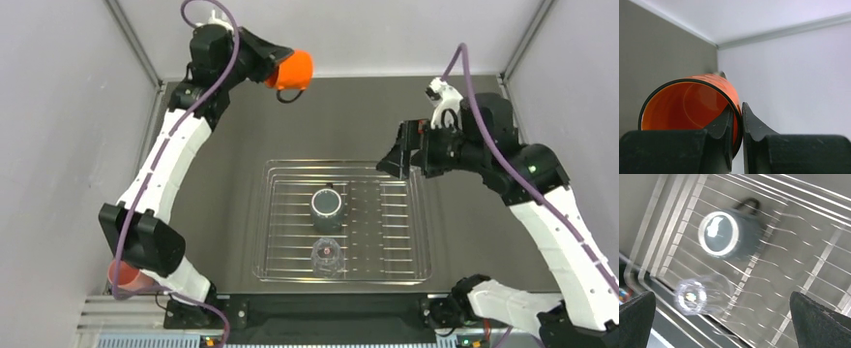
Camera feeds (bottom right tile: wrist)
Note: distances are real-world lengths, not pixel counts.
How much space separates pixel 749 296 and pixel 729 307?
0.152 feet

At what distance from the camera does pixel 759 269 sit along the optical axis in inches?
17.99

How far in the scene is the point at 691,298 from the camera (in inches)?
15.62

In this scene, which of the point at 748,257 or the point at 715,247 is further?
the point at 748,257

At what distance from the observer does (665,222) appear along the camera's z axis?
1.867 feet

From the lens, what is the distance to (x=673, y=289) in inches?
21.69

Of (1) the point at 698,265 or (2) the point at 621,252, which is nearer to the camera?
(1) the point at 698,265

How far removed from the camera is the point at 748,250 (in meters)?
0.387

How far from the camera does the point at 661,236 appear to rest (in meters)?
0.574

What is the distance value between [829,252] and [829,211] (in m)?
0.072

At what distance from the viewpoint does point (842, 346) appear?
8.4cm

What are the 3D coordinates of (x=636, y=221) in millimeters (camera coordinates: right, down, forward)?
(-273, -110, 616)

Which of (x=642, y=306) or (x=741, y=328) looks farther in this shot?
(x=741, y=328)

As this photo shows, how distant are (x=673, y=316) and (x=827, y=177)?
0.449 m

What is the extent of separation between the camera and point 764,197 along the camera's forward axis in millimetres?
457

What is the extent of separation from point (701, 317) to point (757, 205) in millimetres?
274

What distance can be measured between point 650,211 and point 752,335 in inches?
16.13

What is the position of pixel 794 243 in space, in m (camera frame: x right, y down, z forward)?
(0.112, -0.032, 0.428)

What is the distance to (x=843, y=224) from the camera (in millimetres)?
393

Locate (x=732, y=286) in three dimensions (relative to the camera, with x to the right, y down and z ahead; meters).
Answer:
(-0.006, 0.053, 0.472)

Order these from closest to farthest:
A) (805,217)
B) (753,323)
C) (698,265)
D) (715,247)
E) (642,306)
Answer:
1. (642,306)
2. (715,247)
3. (805,217)
4. (753,323)
5. (698,265)

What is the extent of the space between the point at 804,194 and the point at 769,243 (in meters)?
0.110

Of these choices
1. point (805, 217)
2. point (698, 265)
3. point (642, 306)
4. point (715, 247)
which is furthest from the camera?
point (698, 265)
